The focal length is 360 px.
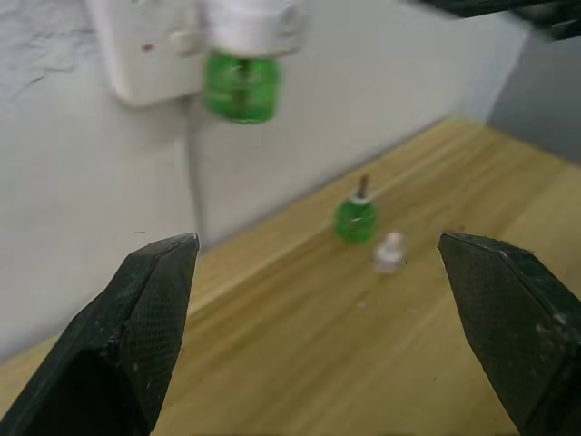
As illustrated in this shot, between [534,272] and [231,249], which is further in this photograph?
[231,249]

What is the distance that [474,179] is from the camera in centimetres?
46.4

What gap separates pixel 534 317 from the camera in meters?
0.065

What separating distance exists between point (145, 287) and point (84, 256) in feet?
0.818

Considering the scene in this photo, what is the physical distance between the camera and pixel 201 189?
1.065 ft

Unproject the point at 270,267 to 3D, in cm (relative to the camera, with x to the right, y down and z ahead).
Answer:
(-1.7, 5.0, 35.7)

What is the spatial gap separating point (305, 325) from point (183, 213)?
0.146 m

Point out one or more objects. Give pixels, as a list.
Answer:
- green bottle (241, 86)

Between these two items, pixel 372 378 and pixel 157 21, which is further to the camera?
pixel 372 378

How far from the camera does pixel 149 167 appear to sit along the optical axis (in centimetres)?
27.3

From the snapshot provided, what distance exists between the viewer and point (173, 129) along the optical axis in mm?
268

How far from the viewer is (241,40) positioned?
17.6 centimetres

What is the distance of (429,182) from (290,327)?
0.270m

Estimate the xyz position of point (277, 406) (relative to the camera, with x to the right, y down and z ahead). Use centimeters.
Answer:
(-0.8, 13.9, 26.3)

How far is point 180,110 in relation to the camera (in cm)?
26.3

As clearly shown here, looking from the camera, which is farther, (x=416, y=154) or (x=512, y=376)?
(x=416, y=154)

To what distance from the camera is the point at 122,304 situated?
64 millimetres

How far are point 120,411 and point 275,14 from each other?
172 millimetres
